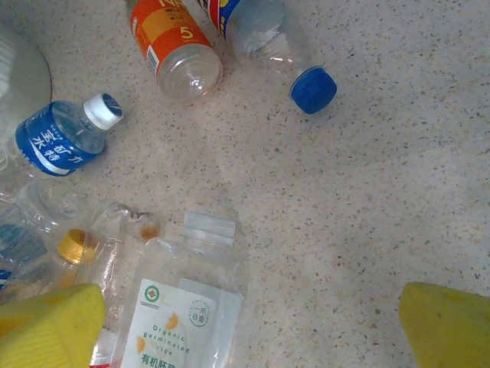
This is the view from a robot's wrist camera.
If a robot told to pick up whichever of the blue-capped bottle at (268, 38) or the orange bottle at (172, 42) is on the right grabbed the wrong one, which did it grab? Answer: The orange bottle.
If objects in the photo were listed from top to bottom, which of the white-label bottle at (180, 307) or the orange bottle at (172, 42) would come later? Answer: The white-label bottle.
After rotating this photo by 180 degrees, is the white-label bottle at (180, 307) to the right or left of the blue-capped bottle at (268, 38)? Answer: Right.
